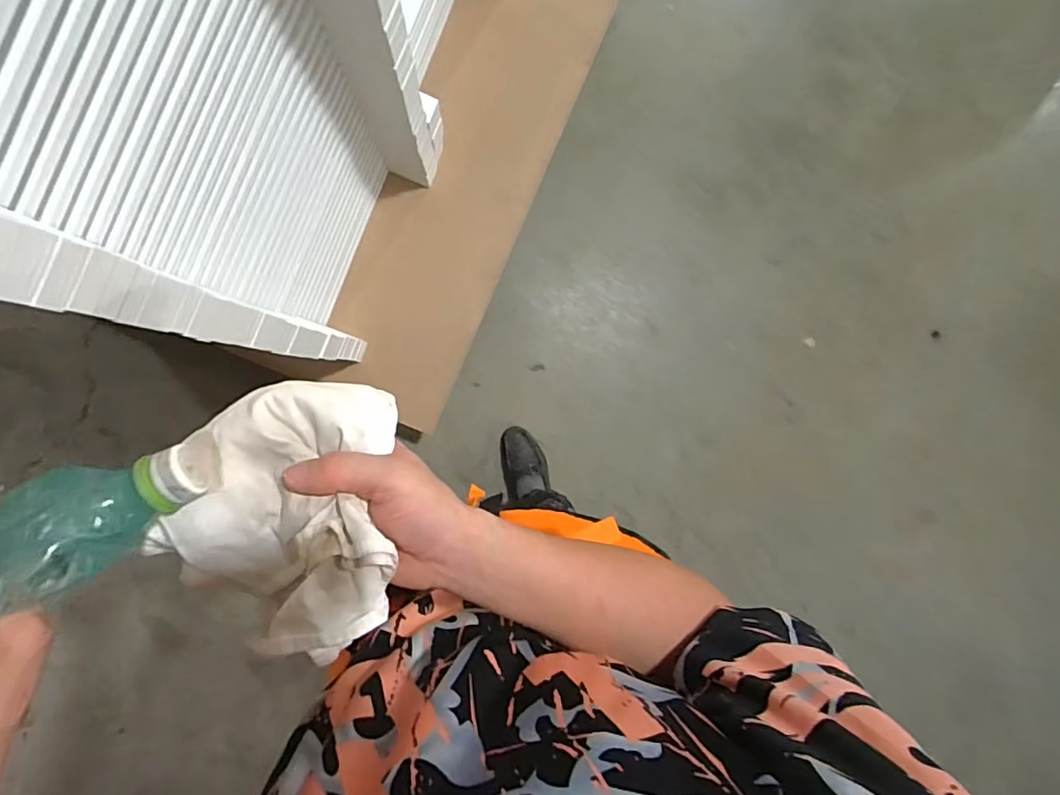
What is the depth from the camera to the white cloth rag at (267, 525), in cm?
31.3
